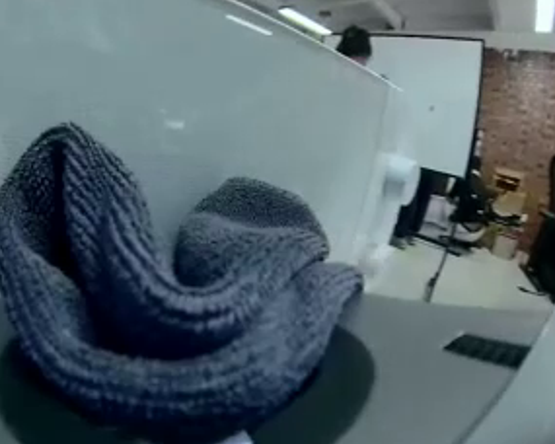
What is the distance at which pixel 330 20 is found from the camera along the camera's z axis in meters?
4.28

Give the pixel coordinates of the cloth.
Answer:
(162, 273)

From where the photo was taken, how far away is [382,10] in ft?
12.00

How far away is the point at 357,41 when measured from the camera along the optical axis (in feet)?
5.08

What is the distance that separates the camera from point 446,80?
1.85m

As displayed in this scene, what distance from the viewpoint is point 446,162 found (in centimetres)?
198.8
